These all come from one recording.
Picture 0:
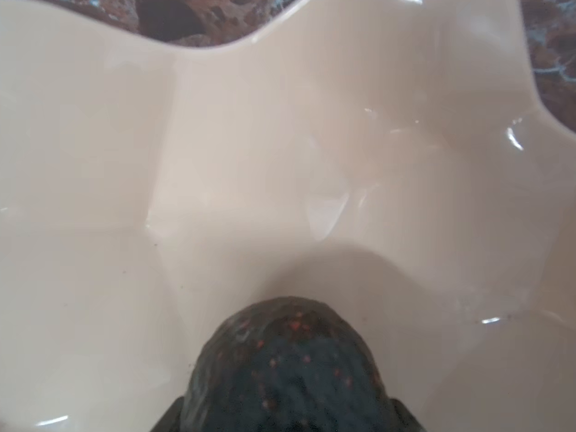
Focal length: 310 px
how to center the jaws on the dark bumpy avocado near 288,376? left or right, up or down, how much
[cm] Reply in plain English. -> Go 0.2 cm to the right and 3.2 cm up.
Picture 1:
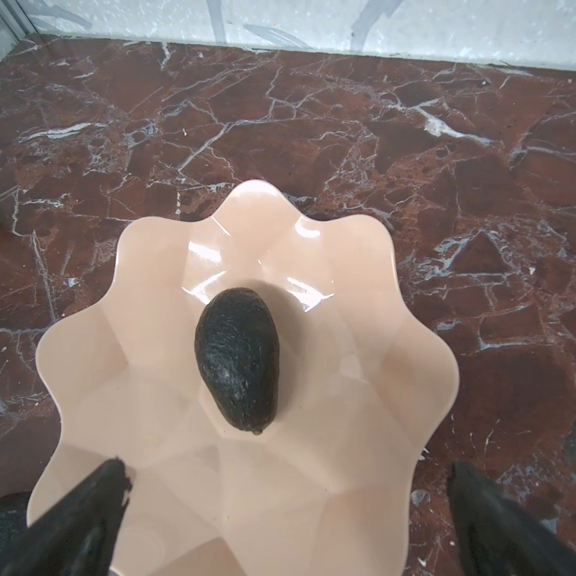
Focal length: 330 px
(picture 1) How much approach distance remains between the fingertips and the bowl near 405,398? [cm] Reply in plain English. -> That'd be 7.9 cm.
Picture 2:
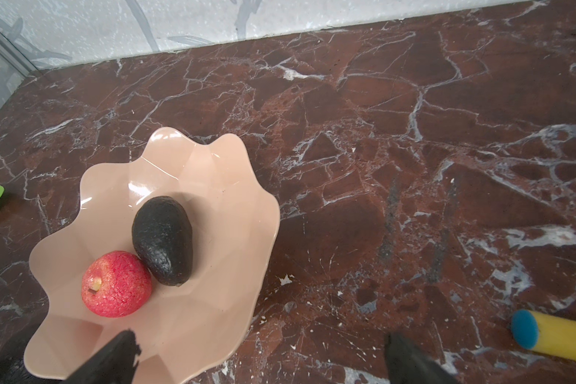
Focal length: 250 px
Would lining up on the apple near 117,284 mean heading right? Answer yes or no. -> no
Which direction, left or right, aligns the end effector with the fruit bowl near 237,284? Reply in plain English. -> Left.
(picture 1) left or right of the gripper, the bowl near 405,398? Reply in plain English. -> Easy: right.
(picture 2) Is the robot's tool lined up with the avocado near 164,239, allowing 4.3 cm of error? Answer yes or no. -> no
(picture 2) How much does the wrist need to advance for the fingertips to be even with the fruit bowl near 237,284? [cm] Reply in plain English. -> 11.4 cm.
